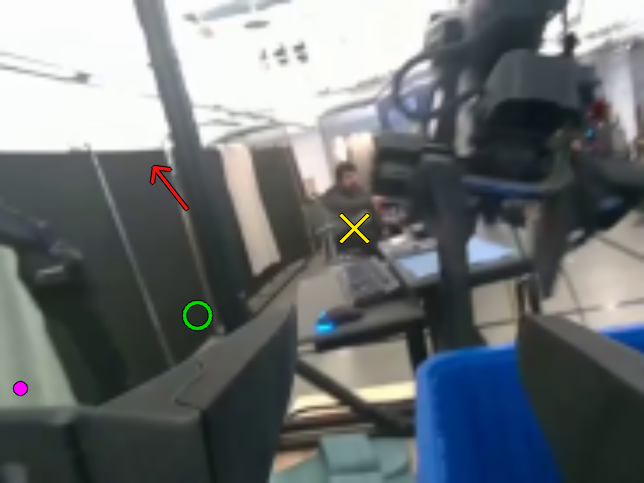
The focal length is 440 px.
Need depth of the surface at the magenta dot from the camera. 2.17 m
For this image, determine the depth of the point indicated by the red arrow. 3.61 m
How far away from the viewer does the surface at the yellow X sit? 3.60 m
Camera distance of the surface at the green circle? 3.69 m
